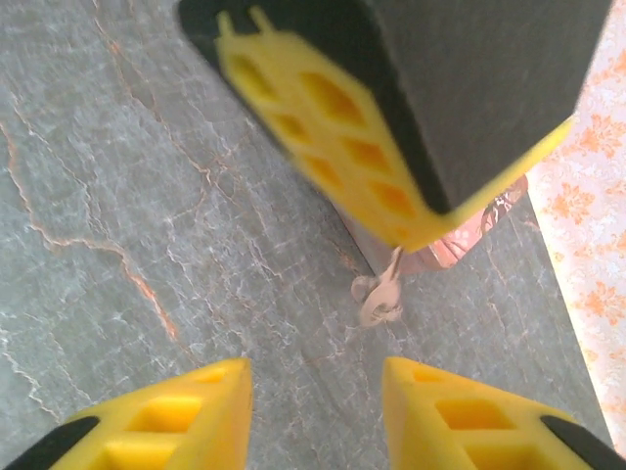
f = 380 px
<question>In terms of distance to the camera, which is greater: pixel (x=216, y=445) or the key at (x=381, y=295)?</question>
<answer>key at (x=381, y=295)</answer>
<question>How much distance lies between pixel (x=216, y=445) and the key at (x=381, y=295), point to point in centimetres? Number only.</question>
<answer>32.5</answer>
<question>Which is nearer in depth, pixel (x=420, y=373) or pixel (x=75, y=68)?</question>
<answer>pixel (x=420, y=373)</answer>
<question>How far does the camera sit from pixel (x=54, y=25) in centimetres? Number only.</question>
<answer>29.1</answer>
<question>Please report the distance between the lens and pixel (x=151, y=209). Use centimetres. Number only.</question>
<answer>29.2</answer>
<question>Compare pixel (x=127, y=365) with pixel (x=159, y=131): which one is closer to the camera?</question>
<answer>pixel (x=127, y=365)</answer>
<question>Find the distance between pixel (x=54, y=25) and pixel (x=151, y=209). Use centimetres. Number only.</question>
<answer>15.9</answer>
